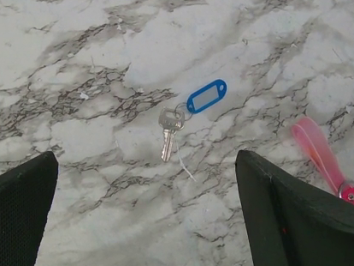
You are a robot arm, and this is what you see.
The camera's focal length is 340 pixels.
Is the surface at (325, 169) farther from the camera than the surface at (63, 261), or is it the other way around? surface at (325, 169)
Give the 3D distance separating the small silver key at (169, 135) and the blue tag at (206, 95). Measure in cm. 5.4
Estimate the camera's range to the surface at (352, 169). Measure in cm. 34.7
